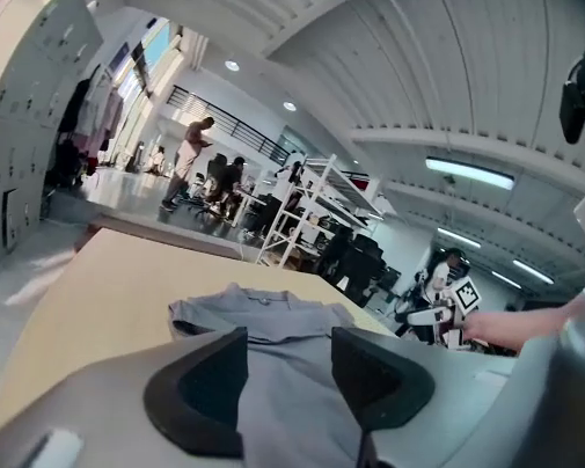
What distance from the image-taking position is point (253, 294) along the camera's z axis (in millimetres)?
464

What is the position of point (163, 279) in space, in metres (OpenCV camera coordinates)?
(-0.301, 0.104, 0.344)

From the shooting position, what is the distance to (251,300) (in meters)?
0.439

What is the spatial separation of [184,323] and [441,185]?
4.246 meters

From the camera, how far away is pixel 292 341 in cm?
31.1

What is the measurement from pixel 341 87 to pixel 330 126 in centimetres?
73.2

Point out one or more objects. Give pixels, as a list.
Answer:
- shirt [267,329]

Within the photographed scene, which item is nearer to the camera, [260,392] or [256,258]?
[260,392]

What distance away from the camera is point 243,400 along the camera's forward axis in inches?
6.22

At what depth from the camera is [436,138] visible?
174.0 cm

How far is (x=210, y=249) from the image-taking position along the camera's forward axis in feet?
6.934

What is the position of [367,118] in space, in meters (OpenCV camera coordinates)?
(1.181, -1.819, 2.385)

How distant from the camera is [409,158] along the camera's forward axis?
8.881ft

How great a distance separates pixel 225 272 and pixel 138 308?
306 mm

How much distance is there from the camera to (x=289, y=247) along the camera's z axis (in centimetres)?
233.7

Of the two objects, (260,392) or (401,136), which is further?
(401,136)

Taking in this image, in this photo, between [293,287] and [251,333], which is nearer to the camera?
[251,333]

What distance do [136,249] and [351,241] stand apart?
6.553 ft
